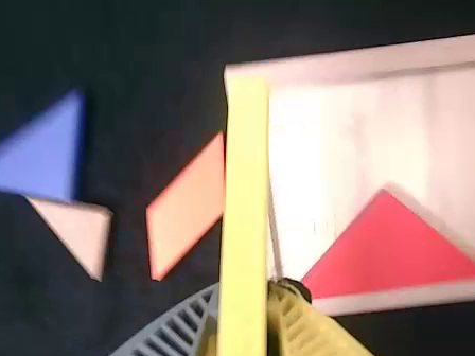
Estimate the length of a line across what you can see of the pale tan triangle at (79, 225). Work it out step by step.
Physical size ≈ 2.4 cm
Endpoints: (61, 241), (103, 206)
Size in the image = √((103 − 61)² + (241 − 206)²) = 55 px
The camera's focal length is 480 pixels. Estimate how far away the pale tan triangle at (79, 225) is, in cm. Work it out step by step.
Depth = focal length × physical size / size in the image = 480 × 2.4 / 55 = 20.9 cm
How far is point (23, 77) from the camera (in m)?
0.209
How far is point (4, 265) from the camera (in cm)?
23.3
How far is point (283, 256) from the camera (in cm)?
23.1
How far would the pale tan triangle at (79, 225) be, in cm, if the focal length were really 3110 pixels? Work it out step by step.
Depth = focal length × physical size / size in the image = 3110 × 2.4 / 55 = 135.7 cm
